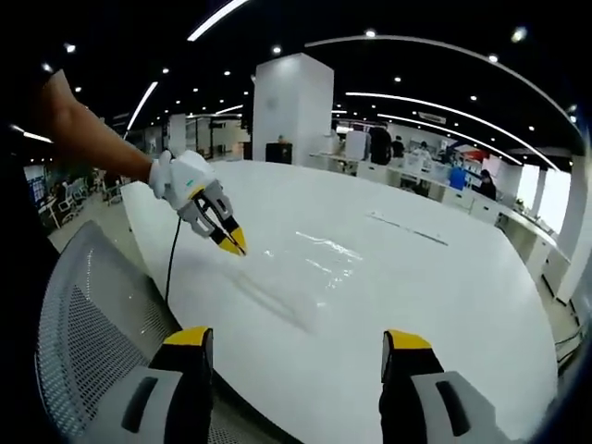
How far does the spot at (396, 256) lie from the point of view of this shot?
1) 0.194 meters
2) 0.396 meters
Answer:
2
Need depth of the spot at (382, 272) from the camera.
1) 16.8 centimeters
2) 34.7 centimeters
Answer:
2
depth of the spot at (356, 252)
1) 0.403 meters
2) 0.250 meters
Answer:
1
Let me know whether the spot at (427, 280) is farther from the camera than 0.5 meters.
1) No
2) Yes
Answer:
1
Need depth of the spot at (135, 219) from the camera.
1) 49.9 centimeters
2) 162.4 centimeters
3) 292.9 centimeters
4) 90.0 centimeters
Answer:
1
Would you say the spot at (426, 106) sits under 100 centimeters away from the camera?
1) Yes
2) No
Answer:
2
